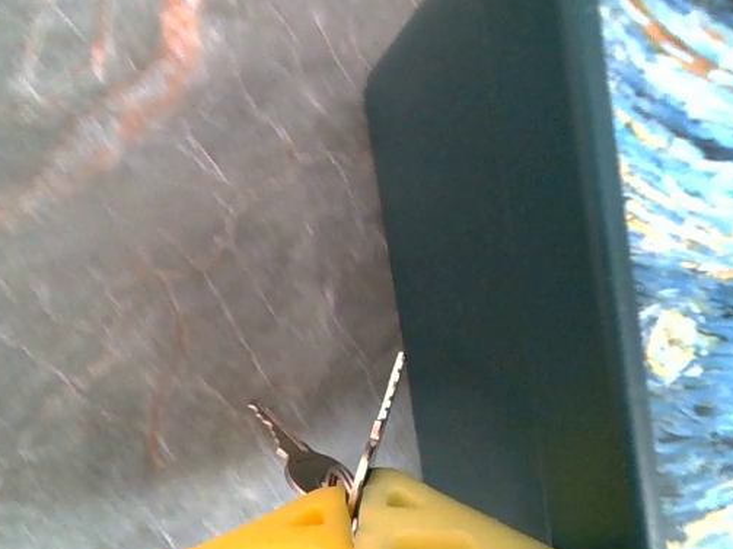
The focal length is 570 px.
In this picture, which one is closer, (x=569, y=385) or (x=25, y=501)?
(x=569, y=385)

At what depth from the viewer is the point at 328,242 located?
0.12 m

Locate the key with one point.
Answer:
(385, 401)

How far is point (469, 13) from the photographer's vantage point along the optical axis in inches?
2.89

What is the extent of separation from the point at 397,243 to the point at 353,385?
32 mm

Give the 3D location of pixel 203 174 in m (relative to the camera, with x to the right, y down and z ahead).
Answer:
(-0.033, -0.020, 0.115)

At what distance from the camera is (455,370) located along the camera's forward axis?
0.313 ft

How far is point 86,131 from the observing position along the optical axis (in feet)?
0.36

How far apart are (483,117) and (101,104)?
0.08m

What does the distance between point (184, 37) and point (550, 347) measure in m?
0.09

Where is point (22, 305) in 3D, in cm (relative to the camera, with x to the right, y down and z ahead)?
(-6.6, 0.6, 10.6)

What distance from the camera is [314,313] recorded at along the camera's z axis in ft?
0.40

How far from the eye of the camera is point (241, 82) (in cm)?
11.7

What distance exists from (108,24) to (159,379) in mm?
70

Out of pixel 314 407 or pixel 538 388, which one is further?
pixel 314 407

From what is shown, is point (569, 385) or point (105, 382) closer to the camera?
point (569, 385)

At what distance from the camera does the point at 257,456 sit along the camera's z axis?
11.8cm

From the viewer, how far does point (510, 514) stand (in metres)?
0.08
